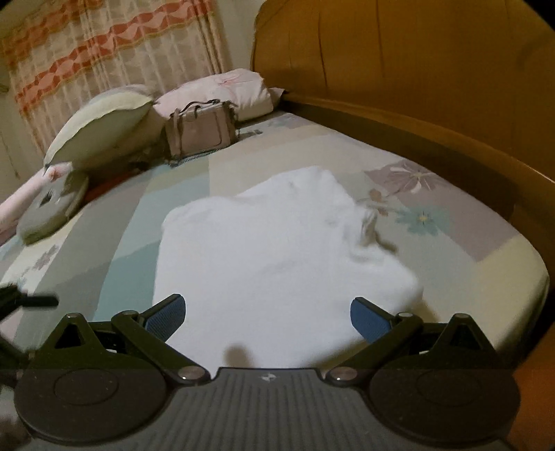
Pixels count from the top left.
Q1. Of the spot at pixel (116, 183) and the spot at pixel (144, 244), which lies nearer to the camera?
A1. spot at pixel (144, 244)

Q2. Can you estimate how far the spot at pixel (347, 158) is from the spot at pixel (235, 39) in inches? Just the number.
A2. 91.7

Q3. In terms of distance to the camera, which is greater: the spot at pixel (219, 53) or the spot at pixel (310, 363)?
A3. spot at pixel (219, 53)

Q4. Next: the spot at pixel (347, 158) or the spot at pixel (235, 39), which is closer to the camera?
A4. spot at pixel (347, 158)

